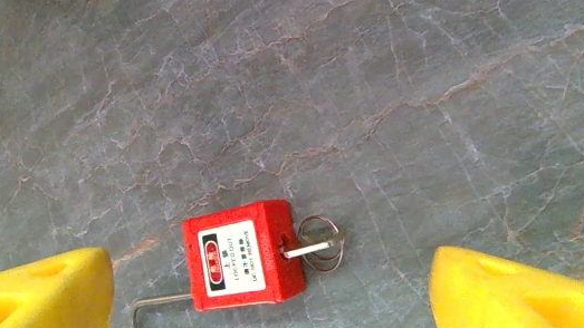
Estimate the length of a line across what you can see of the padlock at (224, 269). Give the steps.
Real size: about 4.6 cm
Endpoints: (186, 220), (251, 304)
Apparent size = sqrt((251 - 186)^2 + (304 - 220)^2) = 106 px
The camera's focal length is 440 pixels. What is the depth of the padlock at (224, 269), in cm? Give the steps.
Distance from the camera = focal length * real size / apparent size = 440 * 4.6 / 106 = 19.1 cm
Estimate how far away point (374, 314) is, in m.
0.165
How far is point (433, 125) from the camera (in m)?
0.164
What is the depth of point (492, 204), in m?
0.149
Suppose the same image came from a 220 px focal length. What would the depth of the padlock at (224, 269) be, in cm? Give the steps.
Distance from the camera = focal length * real size / apparent size = 220 * 4.6 / 106 = 9.5 cm
